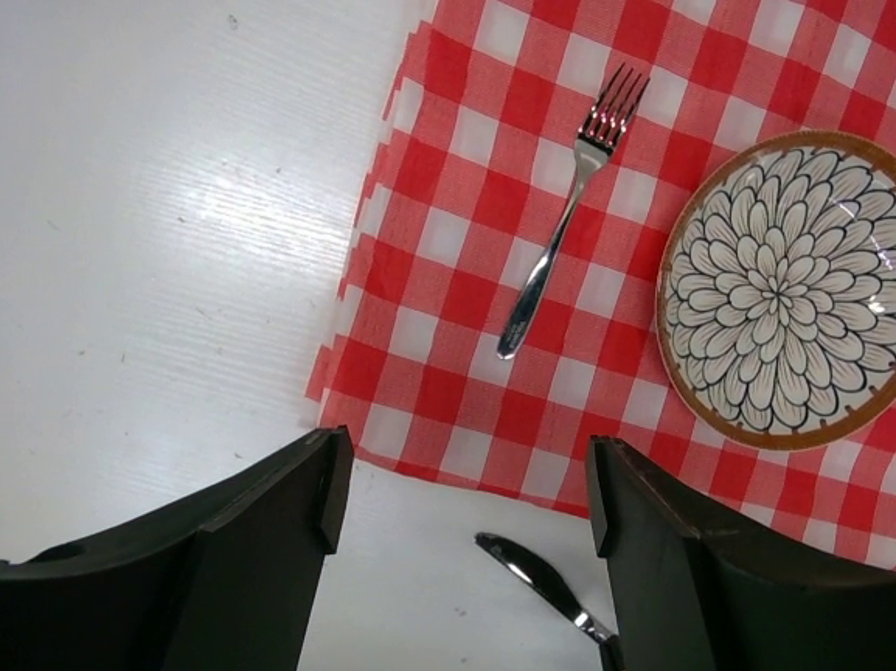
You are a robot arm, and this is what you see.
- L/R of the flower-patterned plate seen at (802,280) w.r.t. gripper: right
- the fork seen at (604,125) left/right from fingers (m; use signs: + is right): 0.076
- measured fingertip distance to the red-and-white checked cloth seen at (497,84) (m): 0.290
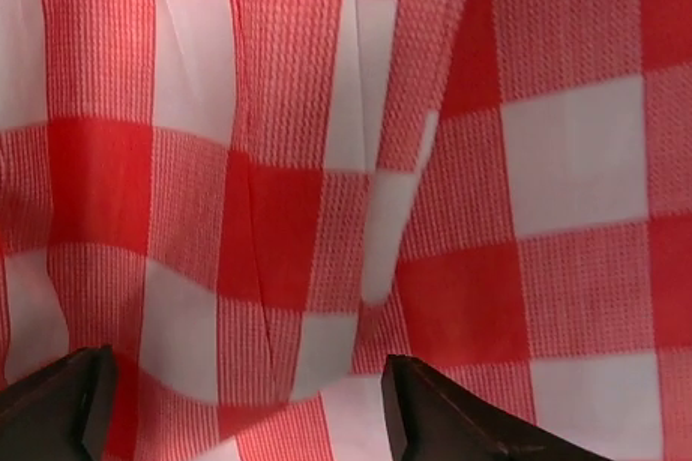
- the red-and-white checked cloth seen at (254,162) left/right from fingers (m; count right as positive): 0.003
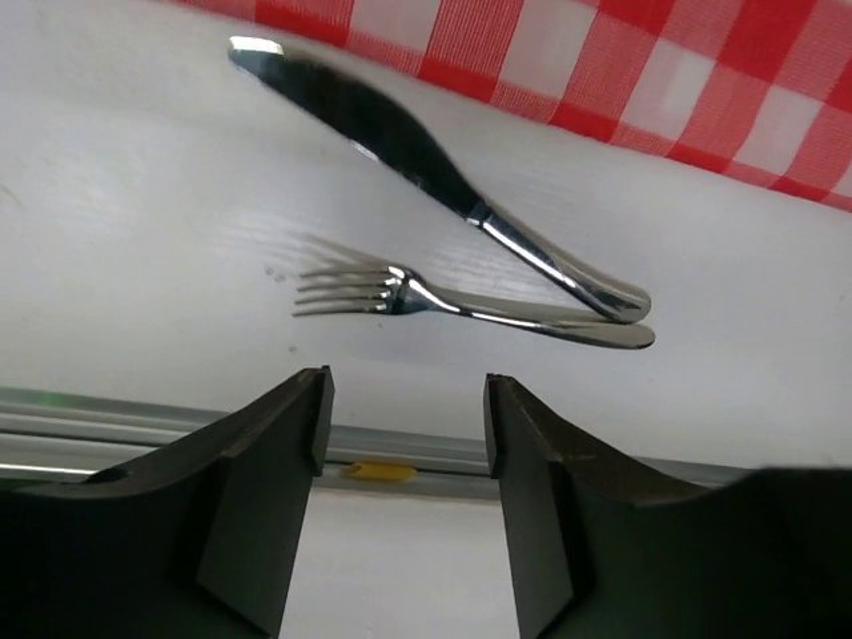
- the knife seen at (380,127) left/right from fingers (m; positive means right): -0.013
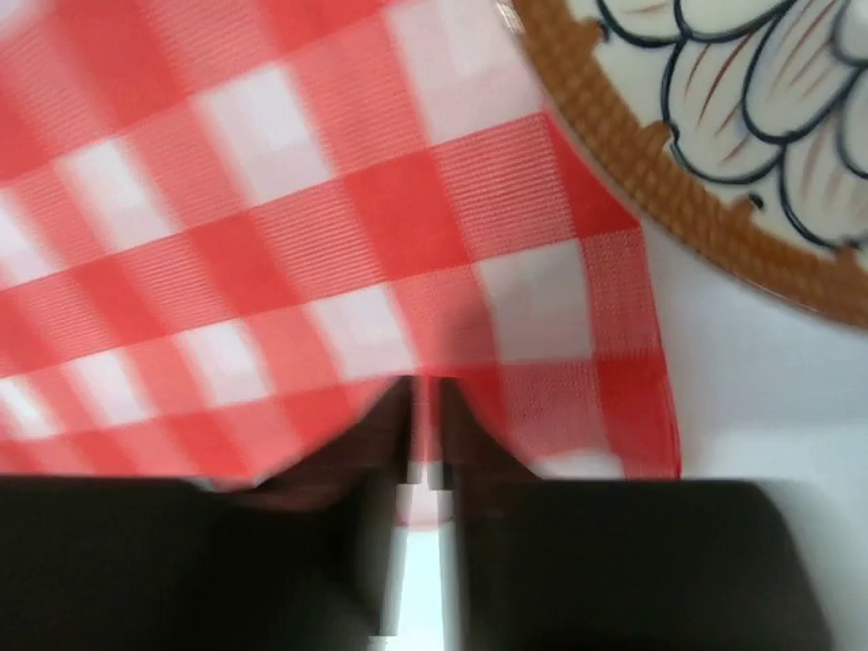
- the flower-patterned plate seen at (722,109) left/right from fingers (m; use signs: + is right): 0.060
